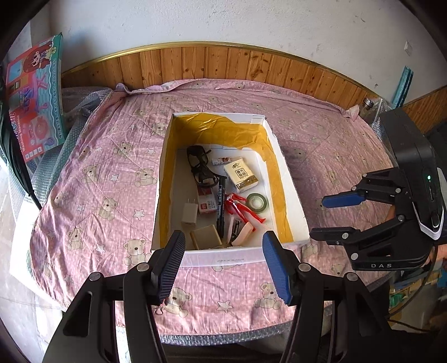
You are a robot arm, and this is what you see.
est. distance pixel 275,327 to pixel 114,254 (cm):
35.3
direct distance pixel 146,122–pixel 295,132 (cm):
50.5
nearer the camera, pixel 114,254 or pixel 193,69:
pixel 114,254
camera range to pixel 275,327 (cm):
23.8
